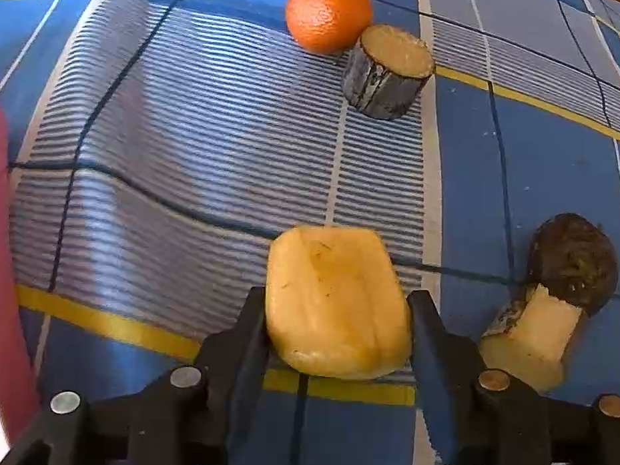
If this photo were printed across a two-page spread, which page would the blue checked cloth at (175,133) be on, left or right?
left

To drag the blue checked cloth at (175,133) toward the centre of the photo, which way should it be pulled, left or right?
right

